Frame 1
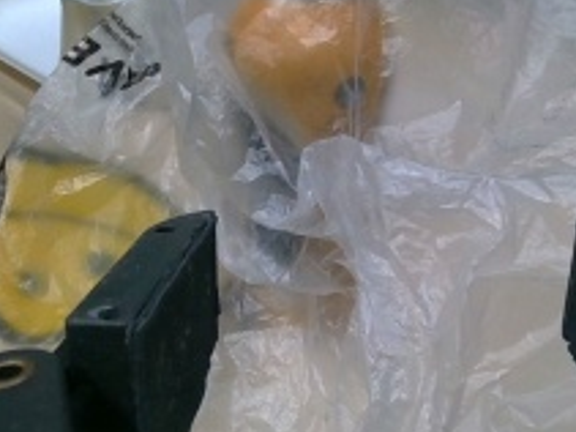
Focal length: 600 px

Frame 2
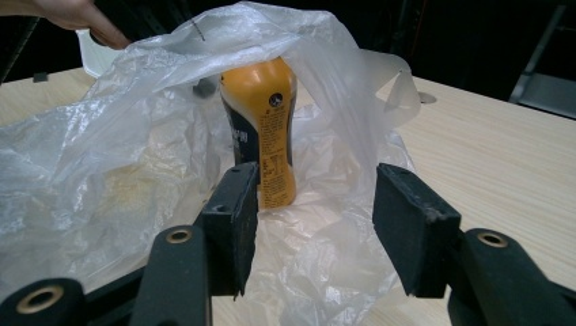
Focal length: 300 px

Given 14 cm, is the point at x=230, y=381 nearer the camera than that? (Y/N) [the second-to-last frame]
N
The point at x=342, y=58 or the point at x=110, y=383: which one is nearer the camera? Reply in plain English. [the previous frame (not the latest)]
It looks like the point at x=110, y=383 is nearer.
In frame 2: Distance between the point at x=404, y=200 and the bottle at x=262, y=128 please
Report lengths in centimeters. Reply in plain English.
roughly 14.9 cm
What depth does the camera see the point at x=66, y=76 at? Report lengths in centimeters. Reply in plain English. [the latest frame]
55.9 cm.
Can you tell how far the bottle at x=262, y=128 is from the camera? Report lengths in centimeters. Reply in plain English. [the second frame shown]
It's roughly 21.6 cm from the lens.
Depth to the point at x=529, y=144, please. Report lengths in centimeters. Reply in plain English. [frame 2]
I'd say 37.6 cm.
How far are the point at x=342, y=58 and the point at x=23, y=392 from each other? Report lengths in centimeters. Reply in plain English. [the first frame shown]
About 14.0 cm, straight-line.
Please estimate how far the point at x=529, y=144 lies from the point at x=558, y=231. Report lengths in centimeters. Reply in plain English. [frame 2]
Estimated: 15.7 cm.
